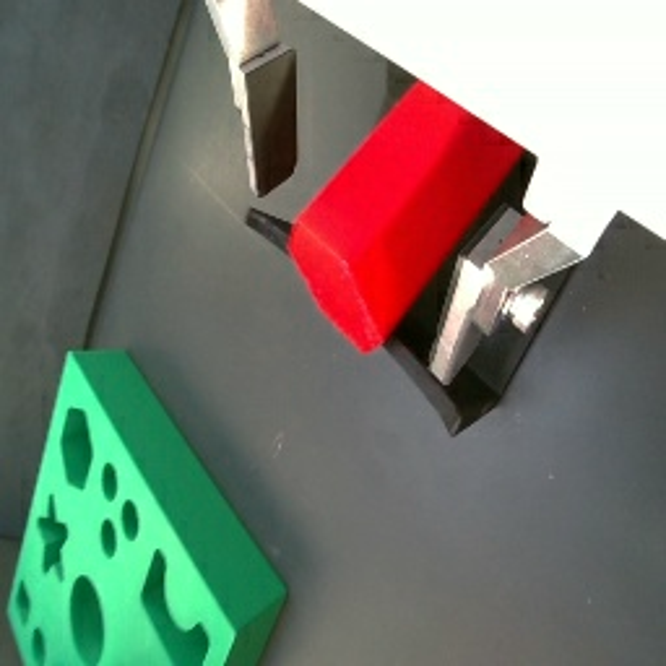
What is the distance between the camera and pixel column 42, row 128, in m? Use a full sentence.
Seen from the camera, pixel column 42, row 128 lies at a depth of 0.339 m.

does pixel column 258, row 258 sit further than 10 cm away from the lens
Yes

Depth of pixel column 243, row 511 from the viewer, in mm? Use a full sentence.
Pixel column 243, row 511 has a depth from the camera of 294 mm.

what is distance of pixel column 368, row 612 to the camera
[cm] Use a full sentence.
The distance from the camera to pixel column 368, row 612 is 23.8 cm.

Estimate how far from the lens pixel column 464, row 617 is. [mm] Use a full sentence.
The depth of pixel column 464, row 617 is 208 mm.

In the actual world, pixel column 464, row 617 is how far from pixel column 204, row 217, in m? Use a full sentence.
The distance separating pixel column 464, row 617 and pixel column 204, row 217 is roughly 0.269 m.

